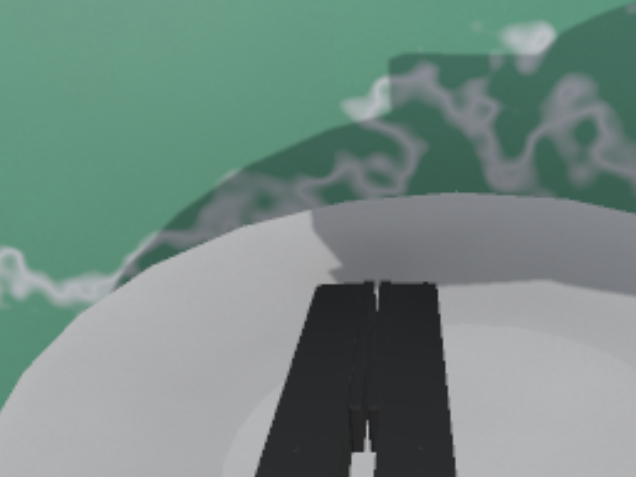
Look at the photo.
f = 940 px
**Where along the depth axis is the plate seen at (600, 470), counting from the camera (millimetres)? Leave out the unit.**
168

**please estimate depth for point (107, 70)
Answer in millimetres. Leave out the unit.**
143

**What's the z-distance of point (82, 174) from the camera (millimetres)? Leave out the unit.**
154

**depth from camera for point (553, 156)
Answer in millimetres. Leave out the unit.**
140

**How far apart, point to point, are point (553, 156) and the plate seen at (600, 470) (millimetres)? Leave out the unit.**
63

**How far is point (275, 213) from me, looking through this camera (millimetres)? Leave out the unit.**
153

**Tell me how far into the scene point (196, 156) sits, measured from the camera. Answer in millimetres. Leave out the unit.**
149

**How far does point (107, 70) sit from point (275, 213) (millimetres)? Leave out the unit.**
33

